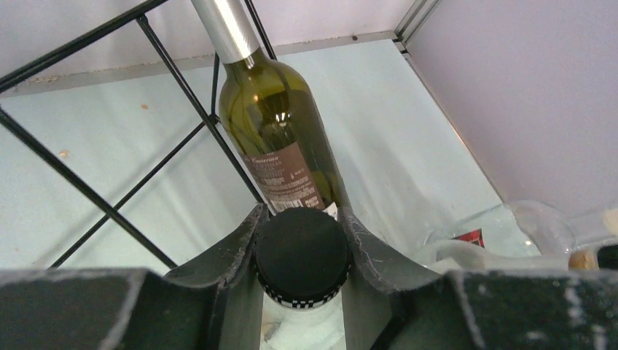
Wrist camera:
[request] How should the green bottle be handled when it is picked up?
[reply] It should be gripped firmly but gently and kept from knocking against hard surfaces, as glass can break.
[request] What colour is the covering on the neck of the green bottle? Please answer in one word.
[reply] Silver
[request] What is the depth value of point (157, 200)?
[reply] roughly 33.5 centimeters
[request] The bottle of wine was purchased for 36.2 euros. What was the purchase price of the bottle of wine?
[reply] 36.2 euros
[request] Please estimate how far the green wine bottle at pixel (273, 117) lies from point (409, 159).
[reply] roughly 31.8 centimeters
[request] ok so point (409, 159) and the green wine bottle at pixel (273, 117), which one is further away from the camera in this shot
[reply] point (409, 159)
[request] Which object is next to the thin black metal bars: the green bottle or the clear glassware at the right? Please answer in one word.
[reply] Bottle
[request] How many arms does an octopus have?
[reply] An octopus has eight arms.
